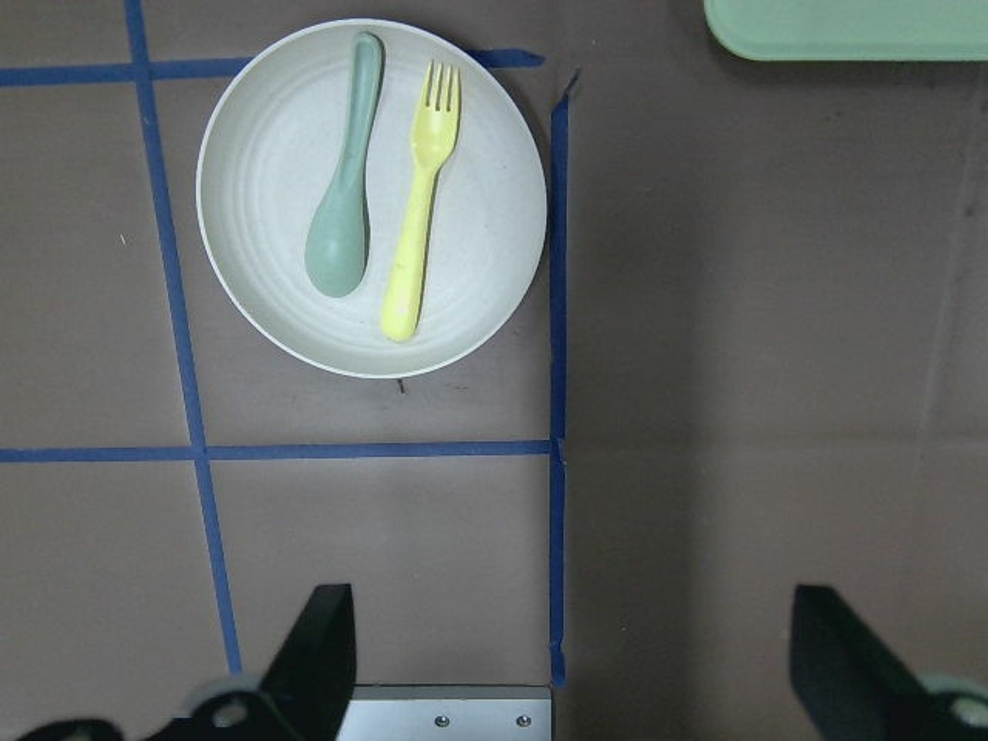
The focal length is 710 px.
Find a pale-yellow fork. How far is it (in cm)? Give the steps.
Location: (420, 203)
Opposite edges: (399, 342), (446, 63)
Size in pixels = √((446 − 399)² + (342 − 63)²) = 283 px
Physical size ≈ 16.8 cm
Depth = focal length × physical size / size in pixels = 710 × 16.8 / 283 = 42.1 cm
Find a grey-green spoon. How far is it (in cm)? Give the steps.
Location: (345, 187)
Opposite edges: (331, 297), (364, 33)
Size in pixels = √((364 − 331)² + (297 − 33)²) = 266 px
Physical size ≈ 15.5 cm
Depth = focal length × physical size / size in pixels = 710 × 15.5 / 266 = 41.4 cm
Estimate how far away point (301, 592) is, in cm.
51.8
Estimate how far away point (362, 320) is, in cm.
46.1
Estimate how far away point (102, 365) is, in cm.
46.9
